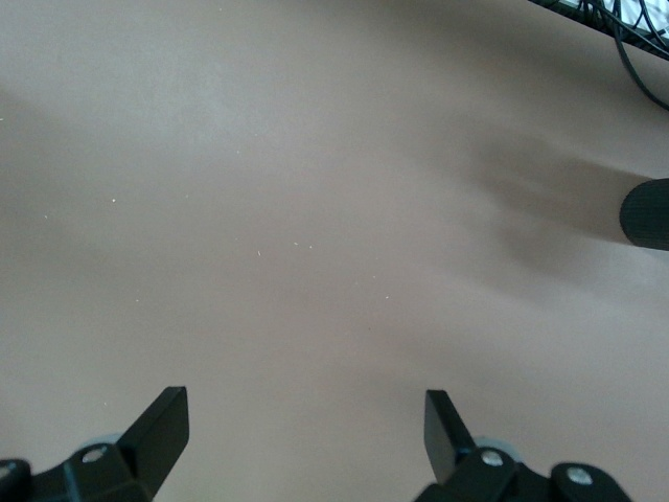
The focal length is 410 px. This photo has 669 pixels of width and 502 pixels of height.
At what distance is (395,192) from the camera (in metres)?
0.56

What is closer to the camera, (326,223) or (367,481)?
(326,223)

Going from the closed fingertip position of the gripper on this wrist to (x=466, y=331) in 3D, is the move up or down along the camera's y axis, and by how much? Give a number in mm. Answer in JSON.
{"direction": "down", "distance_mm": 53}

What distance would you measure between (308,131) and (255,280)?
223mm

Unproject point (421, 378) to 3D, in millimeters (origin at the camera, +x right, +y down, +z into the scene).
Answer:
(124, 184, 592)

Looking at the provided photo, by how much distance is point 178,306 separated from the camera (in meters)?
0.59

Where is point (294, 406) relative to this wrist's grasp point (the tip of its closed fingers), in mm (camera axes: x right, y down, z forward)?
(-53, 169, 437)

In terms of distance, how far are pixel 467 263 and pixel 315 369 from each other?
0.882 feet

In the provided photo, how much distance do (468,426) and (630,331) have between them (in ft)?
0.89

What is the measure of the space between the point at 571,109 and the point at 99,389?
2.589 ft

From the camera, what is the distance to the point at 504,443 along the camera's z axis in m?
0.60

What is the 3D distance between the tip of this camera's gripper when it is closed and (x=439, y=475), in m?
0.06

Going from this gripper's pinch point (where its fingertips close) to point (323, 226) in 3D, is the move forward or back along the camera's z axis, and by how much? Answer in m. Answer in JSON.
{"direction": "forward", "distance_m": 0.407}

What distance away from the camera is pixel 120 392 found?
604 millimetres

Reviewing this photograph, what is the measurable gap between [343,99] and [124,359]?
0.49 metres

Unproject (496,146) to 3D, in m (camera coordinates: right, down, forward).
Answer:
(0.218, -0.145, 0.554)

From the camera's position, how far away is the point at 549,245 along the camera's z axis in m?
0.57

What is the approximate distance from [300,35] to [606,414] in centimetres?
69.9

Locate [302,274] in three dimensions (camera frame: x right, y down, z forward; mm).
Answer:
(-49, 31, 578)

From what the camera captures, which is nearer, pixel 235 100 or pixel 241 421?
pixel 235 100

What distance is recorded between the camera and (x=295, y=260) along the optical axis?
577 millimetres

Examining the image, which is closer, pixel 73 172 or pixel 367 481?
pixel 73 172

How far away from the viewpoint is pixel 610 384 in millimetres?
588

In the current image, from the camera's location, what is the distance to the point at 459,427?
121 millimetres

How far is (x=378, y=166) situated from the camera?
0.56 meters
